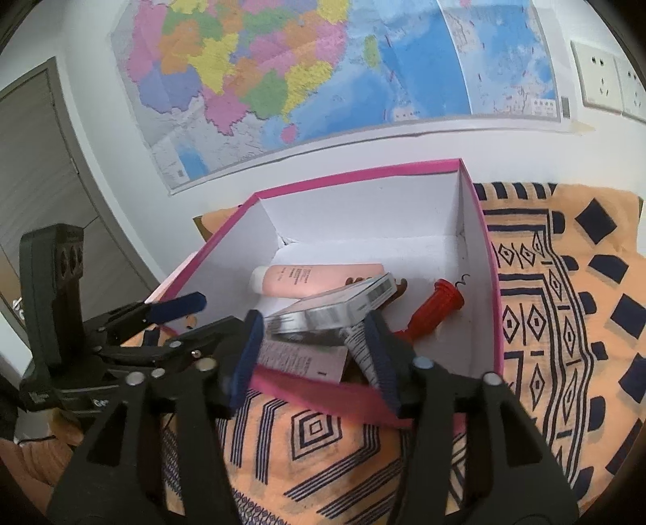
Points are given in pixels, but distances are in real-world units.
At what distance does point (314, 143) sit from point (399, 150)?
134 mm

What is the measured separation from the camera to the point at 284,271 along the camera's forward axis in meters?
0.311

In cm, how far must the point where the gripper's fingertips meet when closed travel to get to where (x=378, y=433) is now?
12.1

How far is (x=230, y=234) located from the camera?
1.064ft

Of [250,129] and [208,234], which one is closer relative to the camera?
[250,129]

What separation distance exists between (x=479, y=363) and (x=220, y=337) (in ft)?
0.546

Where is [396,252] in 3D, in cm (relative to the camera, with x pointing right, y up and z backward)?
(10.7, 0.2, -30.9)

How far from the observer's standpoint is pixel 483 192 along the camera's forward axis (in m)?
0.255

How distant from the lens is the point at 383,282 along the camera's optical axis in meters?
0.195

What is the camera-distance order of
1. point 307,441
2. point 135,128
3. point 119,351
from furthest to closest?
point 135,128
point 307,441
point 119,351

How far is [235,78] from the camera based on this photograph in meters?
0.335

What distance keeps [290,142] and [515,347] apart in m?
0.414

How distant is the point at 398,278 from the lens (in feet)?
0.899

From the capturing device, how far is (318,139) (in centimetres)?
35.5

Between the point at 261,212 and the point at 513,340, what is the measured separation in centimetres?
37.0

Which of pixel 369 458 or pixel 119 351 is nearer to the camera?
pixel 119 351

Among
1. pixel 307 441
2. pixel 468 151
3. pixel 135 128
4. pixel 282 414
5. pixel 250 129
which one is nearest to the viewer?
pixel 307 441

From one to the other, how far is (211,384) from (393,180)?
0.273m

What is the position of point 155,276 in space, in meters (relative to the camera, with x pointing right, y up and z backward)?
(-0.960, -0.142, -1.289)

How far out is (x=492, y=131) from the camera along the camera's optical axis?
0.727ft

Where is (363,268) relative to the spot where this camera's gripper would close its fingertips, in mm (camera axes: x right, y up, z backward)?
(57, 19, -155)

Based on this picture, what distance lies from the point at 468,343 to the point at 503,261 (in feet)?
0.404

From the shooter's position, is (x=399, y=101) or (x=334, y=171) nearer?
(x=399, y=101)

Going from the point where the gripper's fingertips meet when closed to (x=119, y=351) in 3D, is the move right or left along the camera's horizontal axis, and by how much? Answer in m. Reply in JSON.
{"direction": "left", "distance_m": 0.114}

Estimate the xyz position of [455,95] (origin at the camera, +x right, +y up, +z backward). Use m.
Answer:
(0.172, 0.191, -0.220)

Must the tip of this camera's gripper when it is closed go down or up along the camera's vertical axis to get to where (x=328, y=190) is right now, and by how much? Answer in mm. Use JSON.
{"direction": "up", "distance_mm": 119}

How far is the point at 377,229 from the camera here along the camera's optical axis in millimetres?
330
